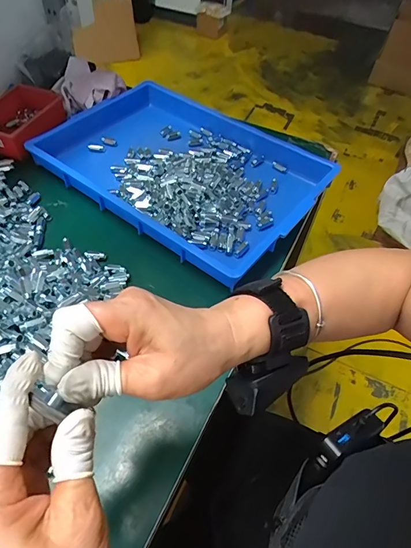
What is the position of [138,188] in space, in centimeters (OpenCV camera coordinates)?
(-10.5, -13.3, 58.2)

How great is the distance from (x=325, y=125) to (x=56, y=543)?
235.4 cm

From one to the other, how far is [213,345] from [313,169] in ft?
1.522

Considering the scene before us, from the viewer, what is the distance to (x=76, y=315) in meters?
0.209

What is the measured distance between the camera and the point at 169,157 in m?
0.643

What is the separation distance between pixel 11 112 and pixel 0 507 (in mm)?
684

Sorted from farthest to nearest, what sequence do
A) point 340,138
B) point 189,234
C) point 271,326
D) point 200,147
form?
point 340,138
point 200,147
point 189,234
point 271,326

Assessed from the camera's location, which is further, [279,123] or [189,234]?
[279,123]

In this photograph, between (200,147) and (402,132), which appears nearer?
(200,147)

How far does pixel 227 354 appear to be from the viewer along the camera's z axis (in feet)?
0.792

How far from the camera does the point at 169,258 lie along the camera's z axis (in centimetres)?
52.1

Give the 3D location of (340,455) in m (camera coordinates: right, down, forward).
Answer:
(0.121, 0.163, 0.336)

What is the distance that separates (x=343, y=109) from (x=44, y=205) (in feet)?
7.580

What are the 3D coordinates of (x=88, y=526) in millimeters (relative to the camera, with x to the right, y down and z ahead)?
(-58, 125, 185)

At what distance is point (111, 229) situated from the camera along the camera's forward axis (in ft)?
1.832

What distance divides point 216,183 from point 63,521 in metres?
0.486

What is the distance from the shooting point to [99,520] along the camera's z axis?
19.1cm

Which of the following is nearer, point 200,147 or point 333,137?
point 200,147

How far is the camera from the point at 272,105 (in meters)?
2.358

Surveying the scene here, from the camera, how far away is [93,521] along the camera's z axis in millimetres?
188

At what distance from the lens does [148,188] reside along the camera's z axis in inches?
22.86

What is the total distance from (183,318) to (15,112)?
0.634m

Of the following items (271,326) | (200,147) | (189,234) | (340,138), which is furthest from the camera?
(340,138)
